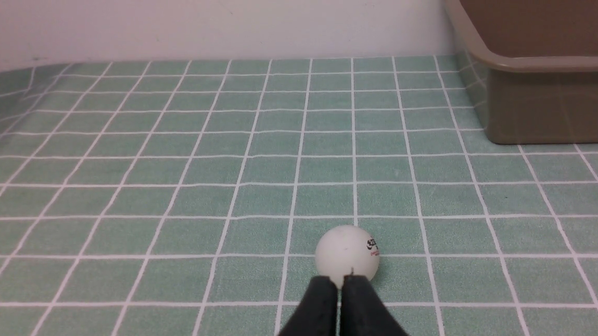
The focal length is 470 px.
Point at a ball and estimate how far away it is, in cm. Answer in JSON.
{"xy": [348, 250], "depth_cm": 26.8}
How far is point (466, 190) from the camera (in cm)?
35.1
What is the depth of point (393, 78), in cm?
49.2
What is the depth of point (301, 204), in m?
0.344
